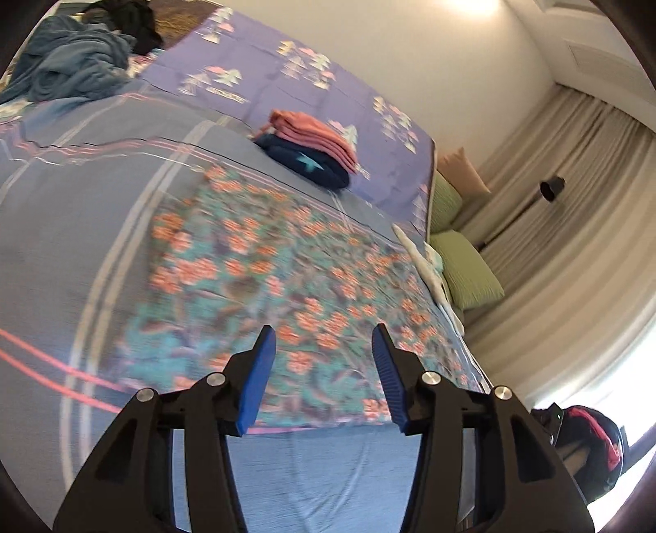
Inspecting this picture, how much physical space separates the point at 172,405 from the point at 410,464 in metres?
0.22

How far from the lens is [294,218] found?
336 millimetres

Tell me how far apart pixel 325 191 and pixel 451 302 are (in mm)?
944

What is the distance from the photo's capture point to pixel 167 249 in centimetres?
17.3

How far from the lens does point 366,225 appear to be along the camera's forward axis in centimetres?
53.0

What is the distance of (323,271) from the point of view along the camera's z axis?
298 millimetres

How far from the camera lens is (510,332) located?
109.9 centimetres

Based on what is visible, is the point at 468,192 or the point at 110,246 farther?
the point at 468,192

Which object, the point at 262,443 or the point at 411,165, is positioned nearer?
the point at 262,443

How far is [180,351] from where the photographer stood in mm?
133

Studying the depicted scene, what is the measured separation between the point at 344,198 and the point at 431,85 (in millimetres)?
1291

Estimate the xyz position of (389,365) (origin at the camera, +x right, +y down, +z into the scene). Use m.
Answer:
(0.024, 0.038, 0.090)

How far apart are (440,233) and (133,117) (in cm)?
157.8

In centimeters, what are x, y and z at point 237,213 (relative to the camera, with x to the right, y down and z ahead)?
(-9.7, -5.8, 26.2)

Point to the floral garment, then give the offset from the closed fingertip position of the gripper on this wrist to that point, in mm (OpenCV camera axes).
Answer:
(262, 287), offset (-55, -17, 87)

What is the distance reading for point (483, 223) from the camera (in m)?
1.45

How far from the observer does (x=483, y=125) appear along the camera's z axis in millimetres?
1331

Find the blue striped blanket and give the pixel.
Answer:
[61,229]

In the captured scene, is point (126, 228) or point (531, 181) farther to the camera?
point (531, 181)
